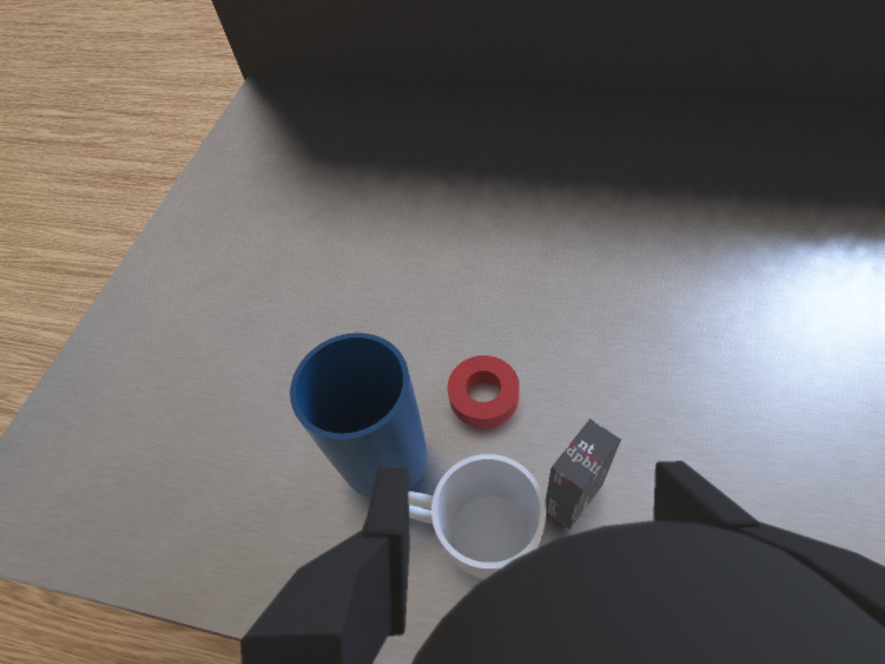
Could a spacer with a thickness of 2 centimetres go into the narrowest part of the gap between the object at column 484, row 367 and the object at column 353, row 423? Yes
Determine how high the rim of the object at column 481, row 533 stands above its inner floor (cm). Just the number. 7
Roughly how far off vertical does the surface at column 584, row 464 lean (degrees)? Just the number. 90
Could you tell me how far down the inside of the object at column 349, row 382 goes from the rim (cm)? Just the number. 13
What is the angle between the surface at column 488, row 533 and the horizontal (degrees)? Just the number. 0
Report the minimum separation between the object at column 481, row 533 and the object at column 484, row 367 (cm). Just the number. 6
